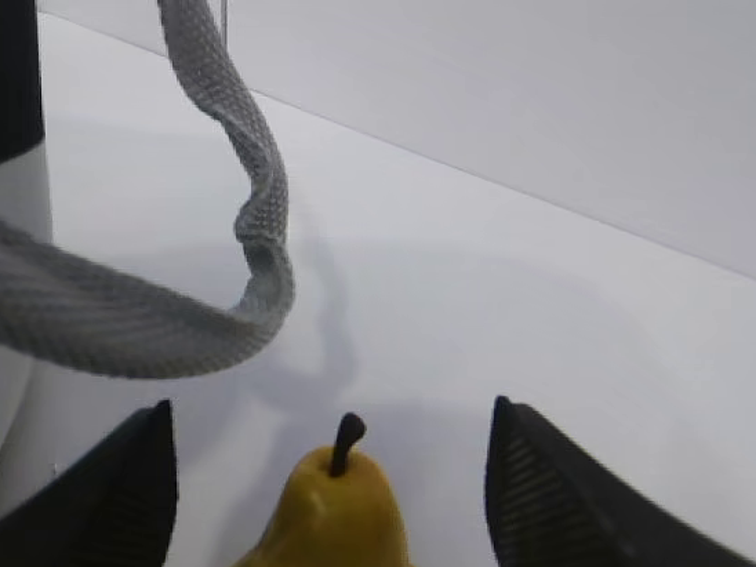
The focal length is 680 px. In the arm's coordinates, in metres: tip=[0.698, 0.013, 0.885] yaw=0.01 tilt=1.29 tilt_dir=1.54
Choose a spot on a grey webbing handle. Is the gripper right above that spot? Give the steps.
Grey webbing handle: pixel (62, 309)
Going straight down, the gripper lands: below the image
Gap right in the image ≈ -0.039 m
Gap up in the image ≈ -0.009 m (measured in the arm's xy plane; from this camera angle, the point appears above the landing spot)
Image right, in the arm's axes = (cos(yaw), sin(yaw)) = (cos(0.01), sin(0.01)) = (1.000, 0.010)
Image up, in the arm's axes = (-sin(yaw), cos(yaw)) = (-0.010, 1.000)
Move = gap right · image right + gap up · image up = -0.039 · (1.000, 0.010) + (-0.009) · (-0.010, 1.000) = (-0.039, -0.009) m
Target = tip + move = (0.698, 0.013) + (-0.039, -0.009) = (0.659, 0.004) m
Length of the move = √((-0.039)² + (-0.009)²) = 0.040 m
Lined up (within 0.02 m)? 0.040 ≥ 0.02, so no
